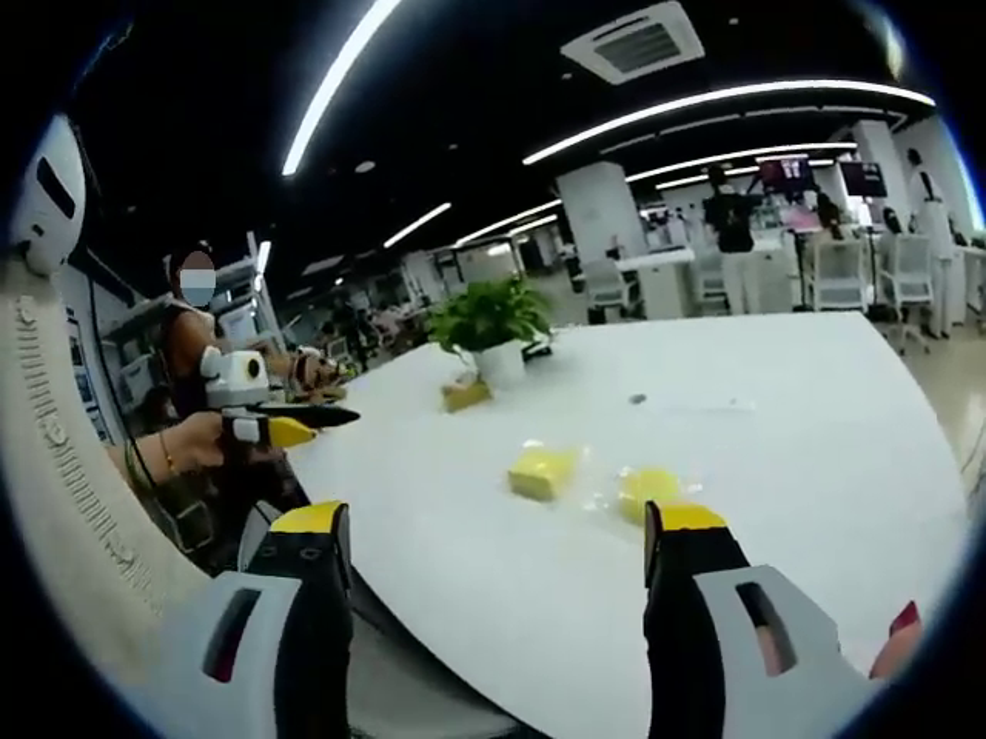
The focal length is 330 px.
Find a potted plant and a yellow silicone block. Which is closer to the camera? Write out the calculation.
Potted plant: at (487, 322), depth ~ 87.4 cm
Yellow silicone block: at (539, 476), depth ~ 46.1 cm
Compare the depths: 46.1 < 87.4
Closer to the camera: yellow silicone block
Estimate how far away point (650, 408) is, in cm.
60.0
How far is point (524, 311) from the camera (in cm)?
94.1
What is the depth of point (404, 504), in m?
0.555
